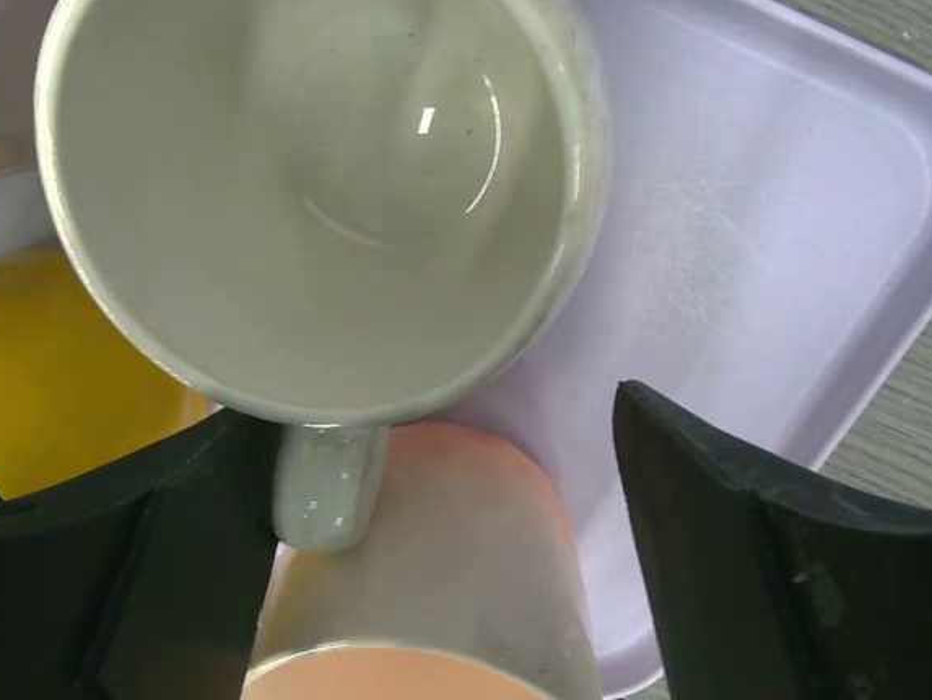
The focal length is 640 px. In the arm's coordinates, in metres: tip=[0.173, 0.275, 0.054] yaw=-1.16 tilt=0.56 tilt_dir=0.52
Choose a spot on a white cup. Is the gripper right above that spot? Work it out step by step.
White cup: pixel (457, 603)
Where the gripper would land: (466, 335)
Gap right in the picture ≈ 0.003 m
Gap up in the picture ≈ -0.025 m
Picture right, in the arm's axes = (cos(yaw), sin(yaw)) = (cos(-1.16), sin(-1.16)) = (0.399, -0.917)
Picture up, in the arm's axes = (-sin(yaw), cos(yaw)) = (0.917, 0.399)
Move = gap right × picture right + gap up × picture up = 0.003 × (0.399, -0.917) + (-0.025) × (0.917, 0.399) = (-0.022, -0.013) m
Goal = tip + move = (0.173, 0.275) + (-0.022, -0.013) = (0.151, 0.262) m
Distance to move = √((-0.022)² + (-0.013)²) = 0.026 m
Lined up (within 0.02 m)? 0.026 ≥ 0.02, so no
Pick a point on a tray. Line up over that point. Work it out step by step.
Tray: pixel (801, 212)
Where the gripper would land: (466, 335)
Gap right in the picture ≈ 0.089 m
Gap up in the picture ≈ 0.037 m
Picture right, in the arm's axes = (cos(yaw), sin(yaw)) = (cos(-1.16), sin(-1.16)) = (0.399, -0.917)
Picture up, in the arm's axes = (-sin(yaw), cos(yaw)) = (0.917, 0.399)
Move = gap right × picture right + gap up × picture up = 0.089 × (0.399, -0.917) + 0.037 × (0.917, 0.399) = (0.069, -0.067) m
Goal = tip + move = (0.173, 0.275) + (0.069, -0.067) = (0.242, 0.208) m
Distance to move = √(0.069² + (-0.067)²) = 0.096 m
Lined up before moving (within 0.02 m)? 0.096 ≥ 0.02, so no
